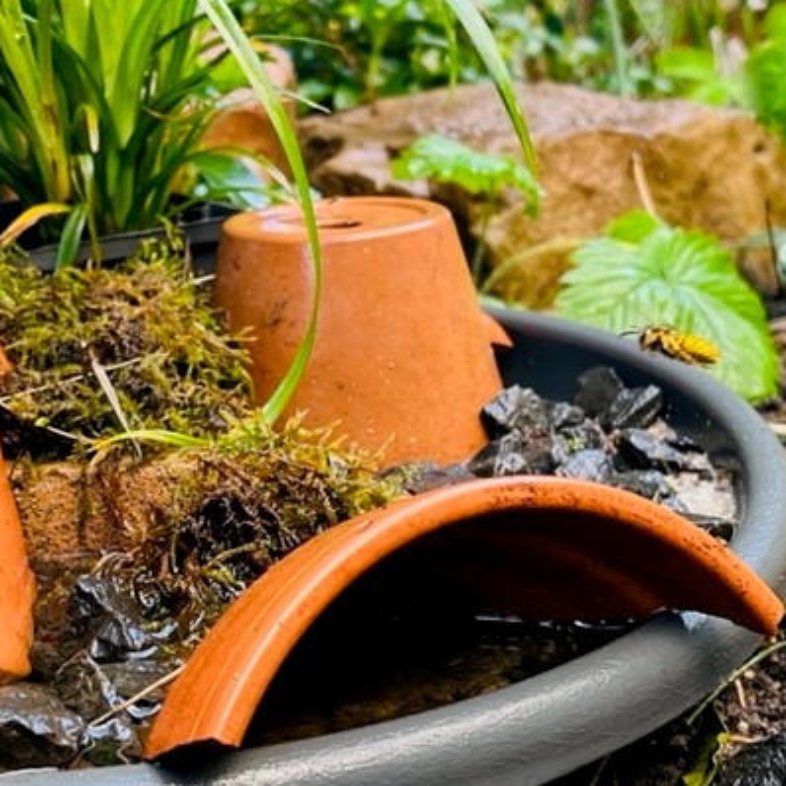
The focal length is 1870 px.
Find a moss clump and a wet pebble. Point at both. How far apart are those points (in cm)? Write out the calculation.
Moss clump: at (190, 526), depth ≈ 34.0 cm
Wet pebble: at (769, 779), depth ≈ 32.2 cm
Difference in the image plane ≈ 11.0 cm
Depth difference = 34.0 - 32.2 = 1.8 cm
Distance = √(difference in the image plane² + depth difference²) = √(11.0² + 1.8²) = 11.1 cm
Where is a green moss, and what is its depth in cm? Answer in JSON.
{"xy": [103, 350], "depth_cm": 37.3}
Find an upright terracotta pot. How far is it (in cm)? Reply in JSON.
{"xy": [366, 322], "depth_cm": 38.4}
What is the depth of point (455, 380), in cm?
39.5
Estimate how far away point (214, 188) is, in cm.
44.0
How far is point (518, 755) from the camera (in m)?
0.282
